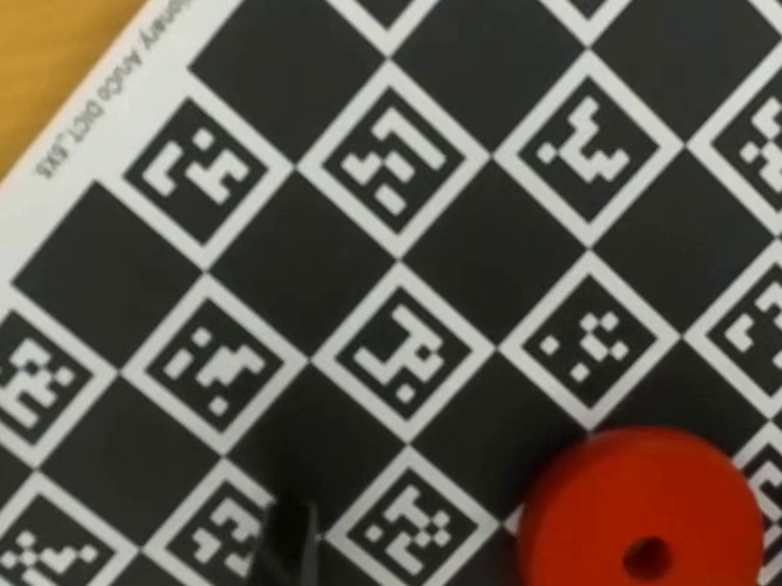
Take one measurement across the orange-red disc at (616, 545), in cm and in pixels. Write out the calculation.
Actual span: about 3.7 cm
Endpoints: (518, 545), (762, 545)
Span in the image = 762 - 518 = 244 px
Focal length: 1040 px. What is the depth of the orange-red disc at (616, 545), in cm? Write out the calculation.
Depth = focal length * actual span / span in the image = 1040 * 3.7 / 244 = 15.8 cm
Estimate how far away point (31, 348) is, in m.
0.15
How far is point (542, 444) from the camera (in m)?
0.16
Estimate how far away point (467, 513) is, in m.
0.16
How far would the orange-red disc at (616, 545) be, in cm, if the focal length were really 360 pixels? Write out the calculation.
Depth = focal length * actual span / span in the image = 360 * 3.7 / 244 = 5.5 cm
